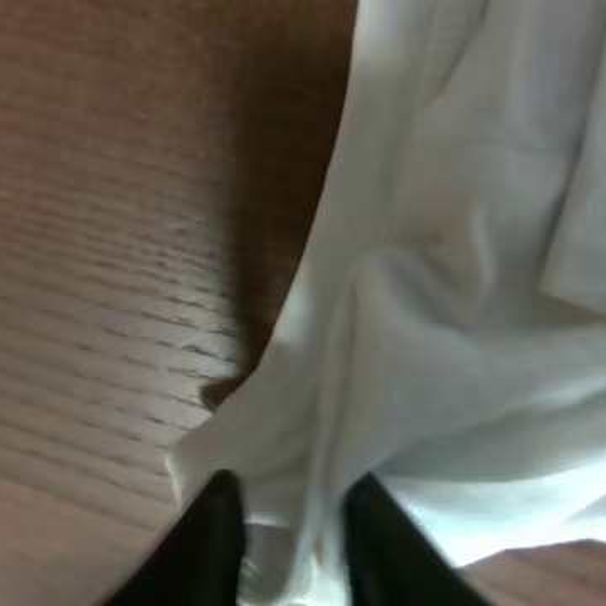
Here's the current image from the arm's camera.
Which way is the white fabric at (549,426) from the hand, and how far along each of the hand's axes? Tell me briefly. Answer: Approximately 2.0 inches to the right, 0.2 inches up and 0.5 inches forward.
